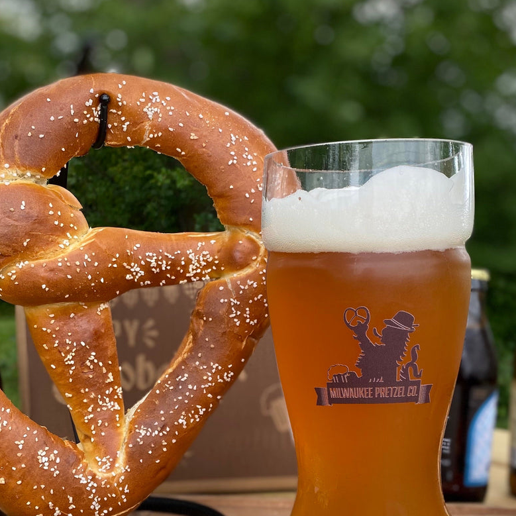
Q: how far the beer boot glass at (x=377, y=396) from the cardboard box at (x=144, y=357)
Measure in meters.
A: Roughly 0.291m.
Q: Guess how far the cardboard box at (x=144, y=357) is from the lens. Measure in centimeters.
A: Close to 87.3cm.
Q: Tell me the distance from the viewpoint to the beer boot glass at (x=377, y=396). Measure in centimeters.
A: Estimated at 62.5cm.
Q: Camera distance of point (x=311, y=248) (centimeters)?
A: Roughly 61.6cm from the viewpoint.
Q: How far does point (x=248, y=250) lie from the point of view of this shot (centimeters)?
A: I'd say 69.6cm.
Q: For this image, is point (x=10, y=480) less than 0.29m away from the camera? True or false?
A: False.
